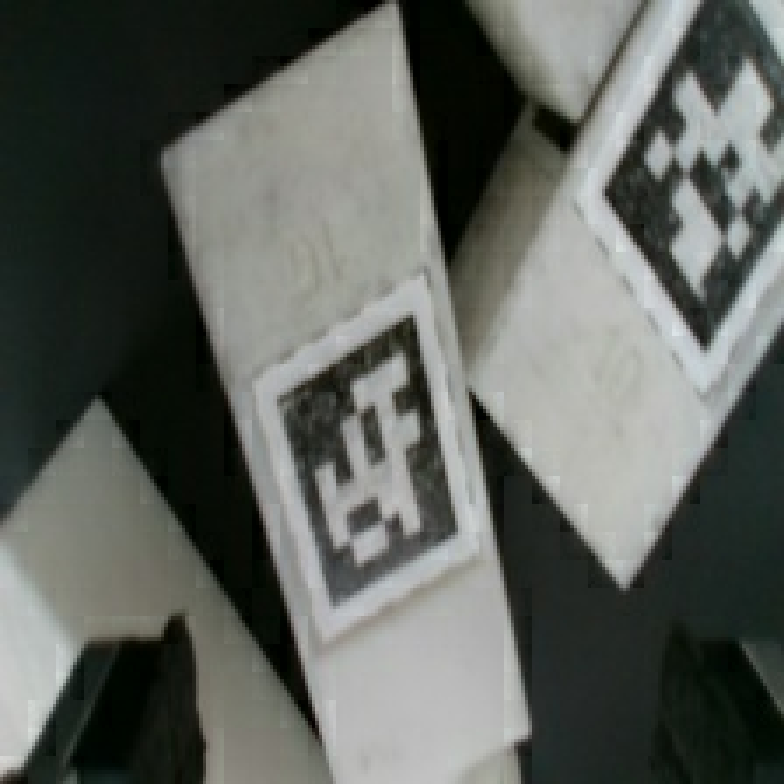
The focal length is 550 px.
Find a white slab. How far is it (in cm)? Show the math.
Position in the image: (302, 211)
Endpoints: (241, 426), (465, 385)
Span in the image = sqrt((465 - 241)**2 + (426 - 385)**2) = 228 px
True span ~ 3.0 cm
Depth = focal length * true span / span in the image = 550 * 3.0 / 228 = 7.2 cm
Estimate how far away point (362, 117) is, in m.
0.07
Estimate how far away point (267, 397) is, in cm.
7.4
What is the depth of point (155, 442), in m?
0.11
